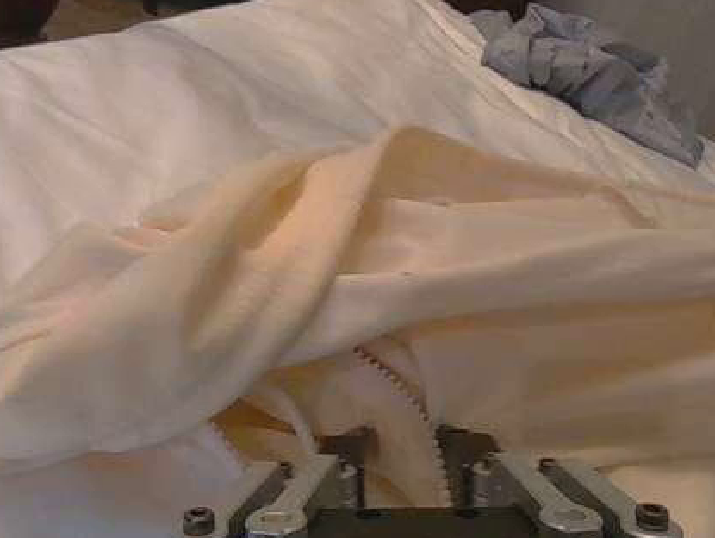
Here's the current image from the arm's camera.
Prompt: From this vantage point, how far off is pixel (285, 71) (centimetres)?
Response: 61.4 centimetres

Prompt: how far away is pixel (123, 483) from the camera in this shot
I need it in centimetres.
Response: 20.1 centimetres

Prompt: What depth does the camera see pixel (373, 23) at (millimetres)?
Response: 983 millimetres

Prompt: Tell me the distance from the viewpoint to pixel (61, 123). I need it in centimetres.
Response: 35.4 centimetres

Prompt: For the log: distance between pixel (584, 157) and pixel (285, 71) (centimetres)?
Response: 34.1 centimetres

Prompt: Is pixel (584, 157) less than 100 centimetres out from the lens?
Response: yes

